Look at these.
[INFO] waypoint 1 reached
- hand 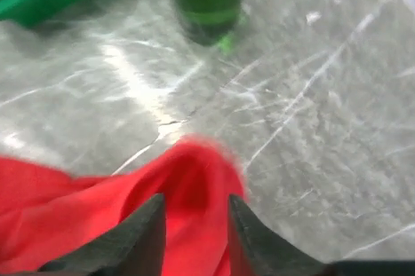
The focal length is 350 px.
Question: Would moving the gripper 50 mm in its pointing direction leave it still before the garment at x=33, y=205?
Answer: Yes.

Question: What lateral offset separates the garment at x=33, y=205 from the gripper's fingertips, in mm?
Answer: 163 left

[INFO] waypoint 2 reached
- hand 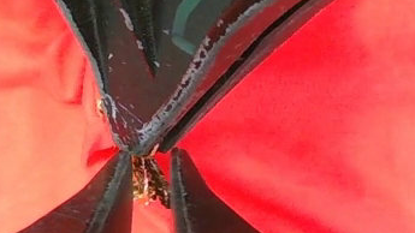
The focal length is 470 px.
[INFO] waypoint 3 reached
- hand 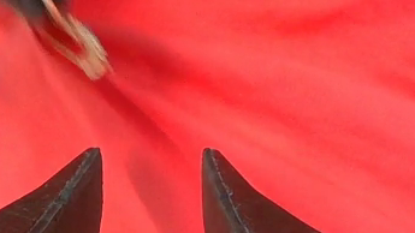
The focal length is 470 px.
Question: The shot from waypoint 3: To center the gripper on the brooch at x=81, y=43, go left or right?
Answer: left

